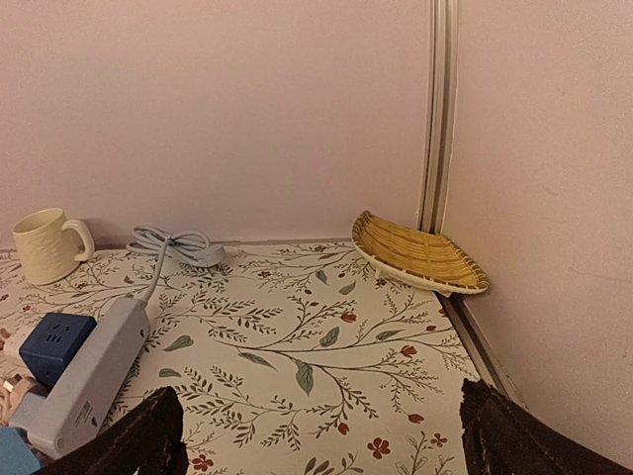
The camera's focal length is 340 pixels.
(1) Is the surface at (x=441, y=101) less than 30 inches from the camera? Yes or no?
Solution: yes
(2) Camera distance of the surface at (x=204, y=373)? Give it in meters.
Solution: 0.272 meters
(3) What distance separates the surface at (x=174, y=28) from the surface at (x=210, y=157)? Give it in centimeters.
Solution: 19.6 centimeters
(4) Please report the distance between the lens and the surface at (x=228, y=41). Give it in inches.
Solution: 15.3 inches
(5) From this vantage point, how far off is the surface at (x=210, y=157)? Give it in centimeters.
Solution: 45.9 centimeters
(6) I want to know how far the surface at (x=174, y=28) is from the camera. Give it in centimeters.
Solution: 37.2 centimeters
